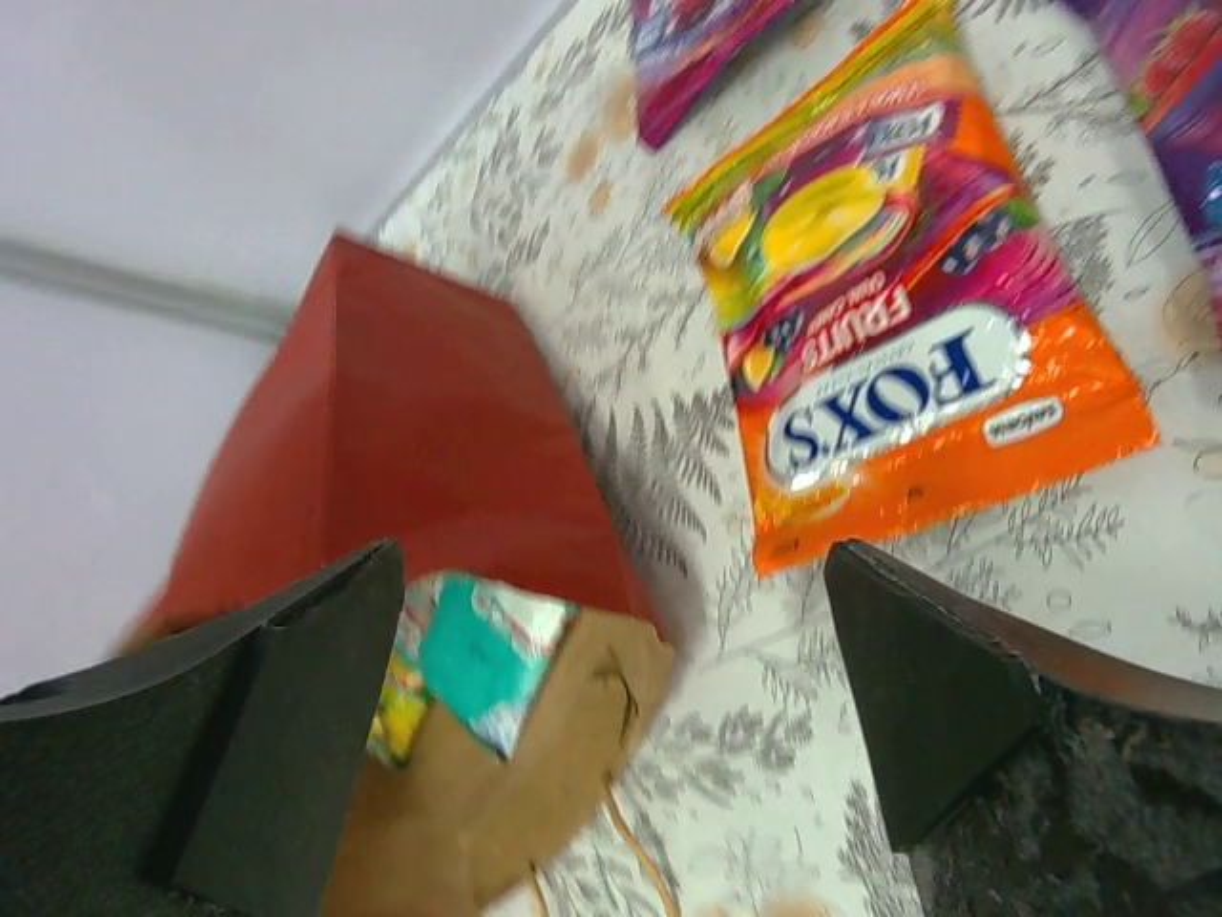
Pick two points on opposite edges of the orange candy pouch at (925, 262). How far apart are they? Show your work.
True size ≈ 12.6 cm
Edge pixels: (722, 339), (1040, 219)
Size in pixels = √((1040 − 722)² + (339 − 219)²) = 340 px
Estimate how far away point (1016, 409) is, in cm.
22.6
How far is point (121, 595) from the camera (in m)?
0.634
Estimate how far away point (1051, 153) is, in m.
0.244
